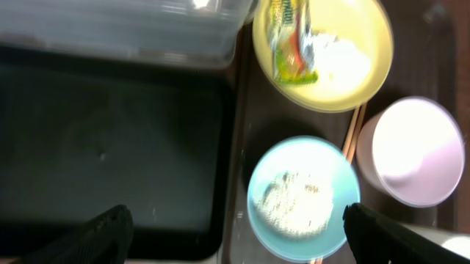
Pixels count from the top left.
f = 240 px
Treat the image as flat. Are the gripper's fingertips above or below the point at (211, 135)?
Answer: Below.
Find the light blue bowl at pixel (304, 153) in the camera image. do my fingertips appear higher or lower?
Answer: Lower.
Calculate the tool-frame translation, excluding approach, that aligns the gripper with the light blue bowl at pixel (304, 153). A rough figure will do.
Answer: Right by 3 inches, down by 3 inches.
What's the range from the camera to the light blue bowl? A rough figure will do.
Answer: 11 inches.
